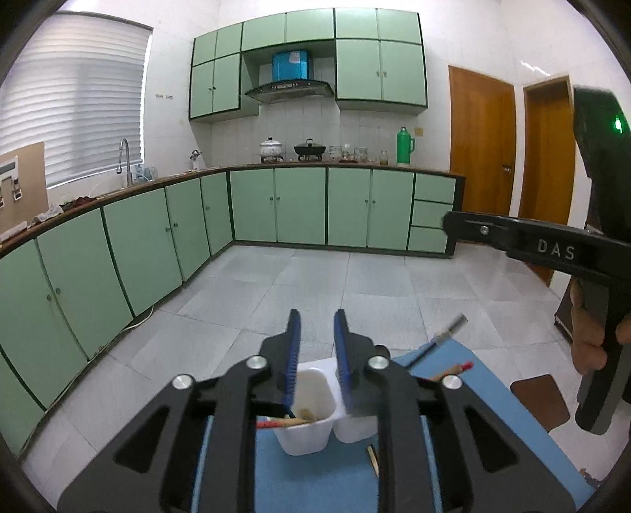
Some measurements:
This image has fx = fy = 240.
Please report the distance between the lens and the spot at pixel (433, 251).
The range from the camera to the spot at pixel (433, 251) is 2.05 m.
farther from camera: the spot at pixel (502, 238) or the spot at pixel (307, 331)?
Between the spot at pixel (502, 238) and the spot at pixel (307, 331), the one lying at greater depth is the spot at pixel (307, 331).
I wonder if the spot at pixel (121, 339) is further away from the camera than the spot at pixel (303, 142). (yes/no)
no
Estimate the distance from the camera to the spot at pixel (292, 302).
The distance from the camera to the spot at pixel (292, 302) comes out to 1.48 m.
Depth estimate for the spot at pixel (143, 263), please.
The spot at pixel (143, 263) lies at roughly 1.19 m from the camera.
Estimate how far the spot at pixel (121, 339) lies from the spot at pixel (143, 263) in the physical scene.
As the crow flies, the spot at pixel (143, 263) to the spot at pixel (121, 339) is 0.49 m.
